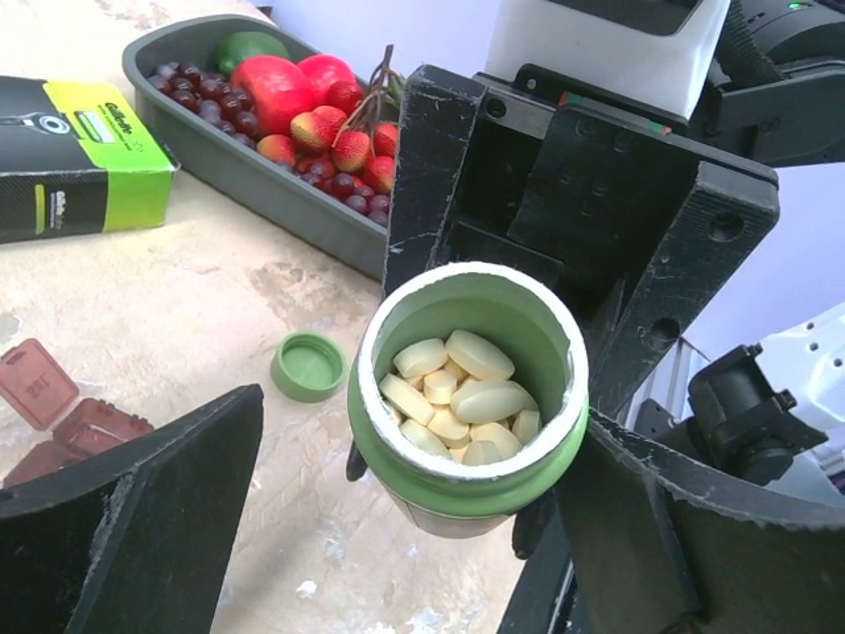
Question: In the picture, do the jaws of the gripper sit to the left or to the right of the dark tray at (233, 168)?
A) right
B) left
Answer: A

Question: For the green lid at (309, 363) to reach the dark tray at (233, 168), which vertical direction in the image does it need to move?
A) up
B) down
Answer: A

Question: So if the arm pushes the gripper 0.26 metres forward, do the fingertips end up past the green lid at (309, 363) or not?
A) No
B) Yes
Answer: B

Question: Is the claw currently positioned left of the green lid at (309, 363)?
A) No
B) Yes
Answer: A

